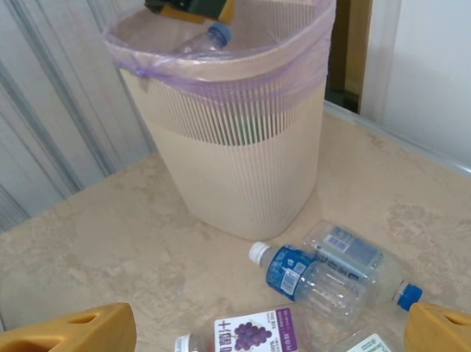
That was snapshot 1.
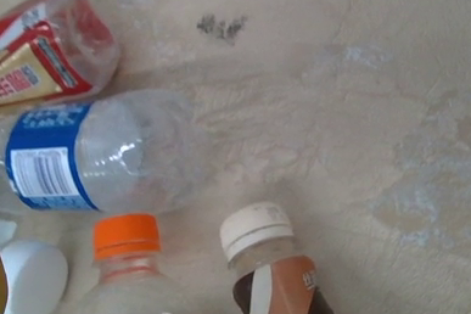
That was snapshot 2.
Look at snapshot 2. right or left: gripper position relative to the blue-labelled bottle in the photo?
right
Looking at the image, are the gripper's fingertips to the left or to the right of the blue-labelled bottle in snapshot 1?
left
